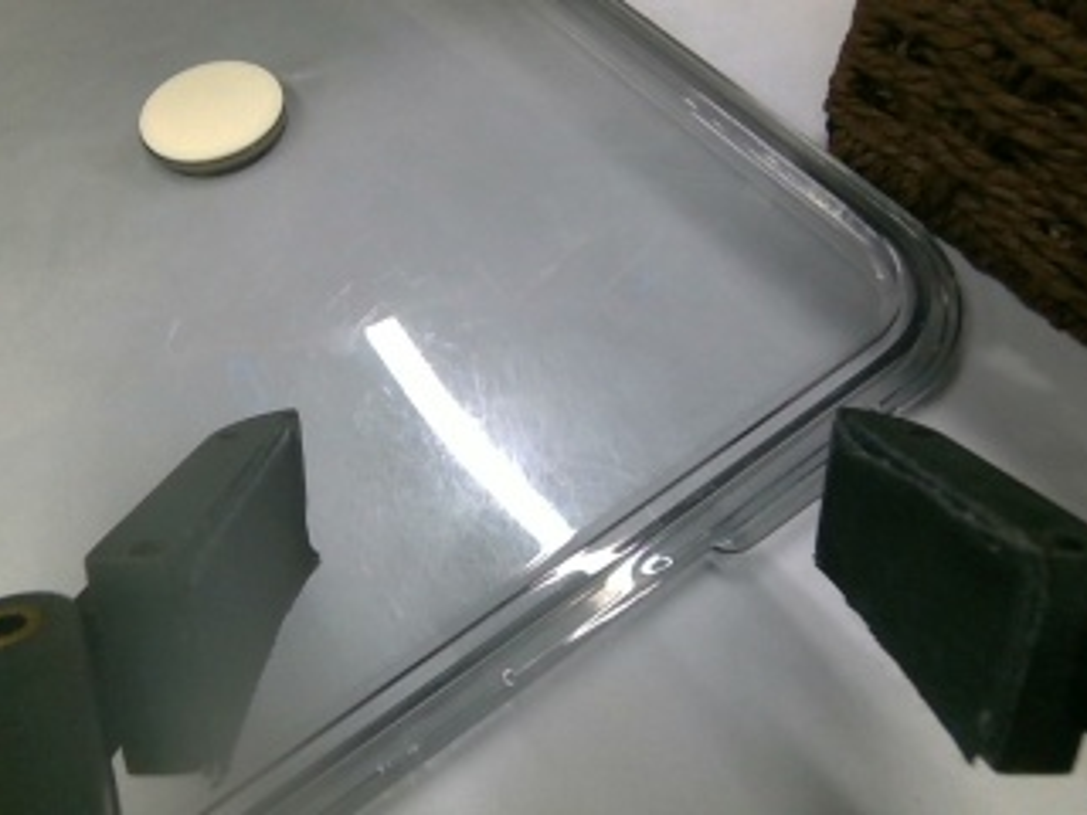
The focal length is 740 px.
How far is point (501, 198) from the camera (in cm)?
16.3
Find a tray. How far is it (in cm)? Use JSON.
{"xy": [565, 293], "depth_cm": 14.9}
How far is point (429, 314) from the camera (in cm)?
15.0
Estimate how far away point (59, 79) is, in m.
0.196
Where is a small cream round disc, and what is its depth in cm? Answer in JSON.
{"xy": [212, 117], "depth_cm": 17.7}
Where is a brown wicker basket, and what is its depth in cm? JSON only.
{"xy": [1027, 110], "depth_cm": 12.2}
